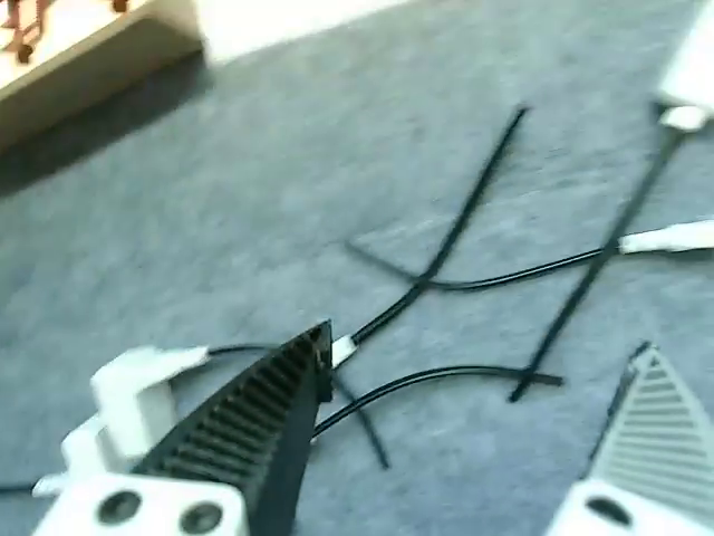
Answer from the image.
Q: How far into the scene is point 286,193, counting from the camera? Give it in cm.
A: roughly 24.5cm
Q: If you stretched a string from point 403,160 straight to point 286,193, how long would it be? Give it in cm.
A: roughly 5.9cm
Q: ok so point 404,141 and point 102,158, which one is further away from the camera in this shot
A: point 102,158
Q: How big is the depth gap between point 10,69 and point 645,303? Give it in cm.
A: roughly 3.5cm
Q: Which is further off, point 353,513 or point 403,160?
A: point 353,513
